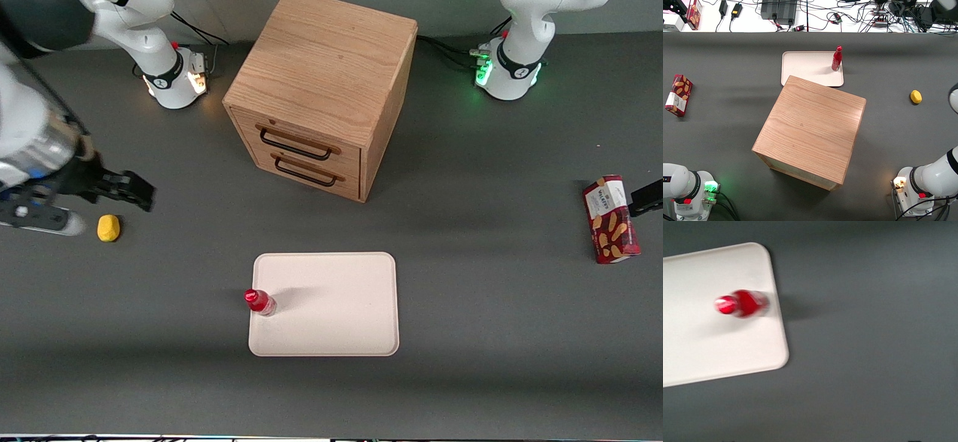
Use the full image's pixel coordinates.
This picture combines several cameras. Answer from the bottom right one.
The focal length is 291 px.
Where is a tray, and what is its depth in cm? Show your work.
Pixel: (668, 325)
Edge pixels: (678, 254), (700, 381)
Apparent size = sqrt((700 - 678)^2 + (381 - 254)^2) = 129 px
True size ≈ 27.2 cm
Depth = focal length * true size / apparent size = 291 * 27.2 / 129 = 61.4 cm
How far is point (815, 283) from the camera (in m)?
0.61
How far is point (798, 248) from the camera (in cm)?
59.5
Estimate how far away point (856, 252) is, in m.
0.60
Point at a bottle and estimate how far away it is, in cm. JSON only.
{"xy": [743, 304], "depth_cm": 47.4}
